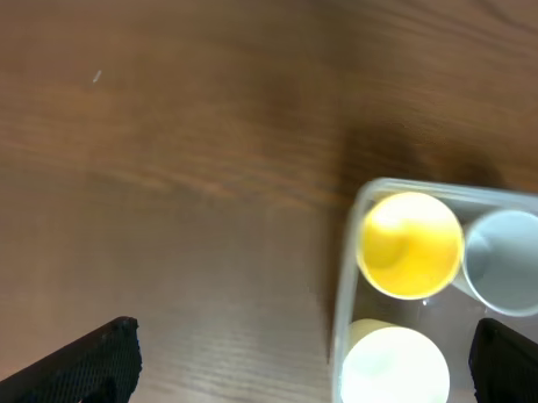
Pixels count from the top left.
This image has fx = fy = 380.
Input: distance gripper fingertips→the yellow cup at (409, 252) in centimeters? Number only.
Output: 26.7
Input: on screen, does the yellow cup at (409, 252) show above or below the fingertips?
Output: above
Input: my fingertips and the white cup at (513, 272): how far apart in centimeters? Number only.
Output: 29.1
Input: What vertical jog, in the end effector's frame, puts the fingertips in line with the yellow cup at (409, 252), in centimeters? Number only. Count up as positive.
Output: -11.7
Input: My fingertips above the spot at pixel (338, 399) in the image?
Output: yes
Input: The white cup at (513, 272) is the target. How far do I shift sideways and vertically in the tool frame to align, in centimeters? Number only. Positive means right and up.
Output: 18.2, -12.1
